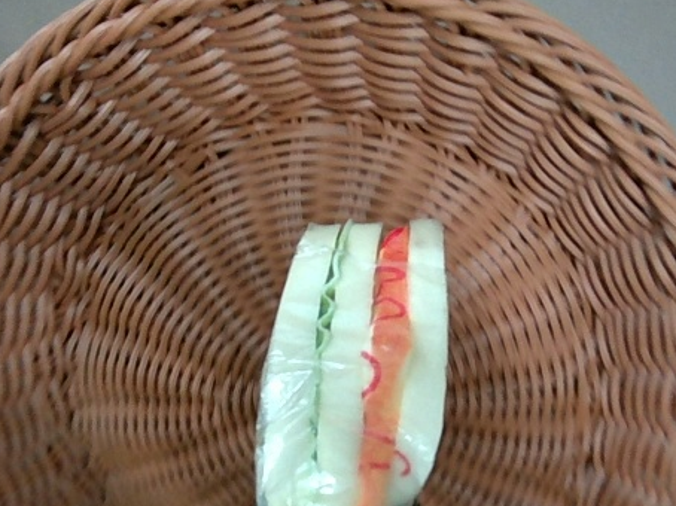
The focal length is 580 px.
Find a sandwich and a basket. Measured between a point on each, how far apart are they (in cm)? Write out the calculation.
Sandwich: pixel (359, 401), depth ≈ 14.2 cm
Basket: pixel (99, 267), depth ≈ 23.3 cm
Gap in the image plane ≈ 11.8 cm
Depth gap = 23.3 - 14.2 = 9.1 cm
Distance = √(gap in the image plane² + depth gap²) = √(11.8² + 9.1²) = 14.9 cm
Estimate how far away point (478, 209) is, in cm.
21.5
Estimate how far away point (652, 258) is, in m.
0.183
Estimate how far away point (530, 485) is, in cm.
23.0
